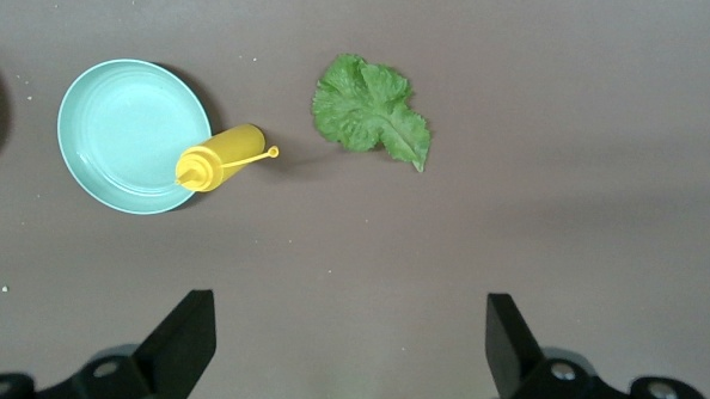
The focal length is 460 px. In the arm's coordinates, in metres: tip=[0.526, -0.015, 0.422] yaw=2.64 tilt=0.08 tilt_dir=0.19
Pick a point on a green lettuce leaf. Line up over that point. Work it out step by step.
Green lettuce leaf: at (362, 110)
Where the gripper would land: (393, 129)
Gap right in the picture ≈ -0.037 m
Gap up in the picture ≈ 0.024 m
Picture right, in the arm's axes = (cos(yaw), sin(yaw)) = (cos(2.64), sin(2.64)) = (-0.877, 0.481)
Picture up, in the arm's axes = (-sin(yaw), cos(yaw)) = (-0.481, -0.877)
Move = gap right × picture right + gap up × picture up = -0.037 × (-0.877, 0.481) + 0.024 × (-0.481, -0.877) = (0.021, -0.039) m
Goal = tip + move = (0.526, -0.015) + (0.021, -0.039) = (0.547, -0.054) m
Length of the move = √(0.021² + (-0.039)²) = 0.044 m
Lined up to begin with (within 0.02 m)? 0.044 ≥ 0.02, so no
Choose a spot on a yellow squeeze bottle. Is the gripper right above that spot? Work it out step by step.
Yellow squeeze bottle: at (210, 163)
Where the gripper would land: (393, 129)
Gap right in the picture ≈ -0.171 m
Gap up in the picture ≈ -0.011 m
Picture right, in the arm's axes = (cos(yaw), sin(yaw)) = (cos(2.64), sin(2.64)) = (-0.877, 0.481)
Picture up, in the arm's axes = (-sin(yaw), cos(yaw)) = (-0.481, -0.877)
Move = gap right × picture right + gap up × picture up = -0.171 × (-0.877, 0.481) + (-0.011) × (-0.481, -0.877) = (0.155, -0.073) m
Goal = tip + move = (0.526, -0.015) + (0.155, -0.073) = (0.681, -0.088) m
Length of the move = √(0.155² + (-0.073)²) = 0.171 m
Lined up (within 0.02 m)? 0.171 ≥ 0.02, so no
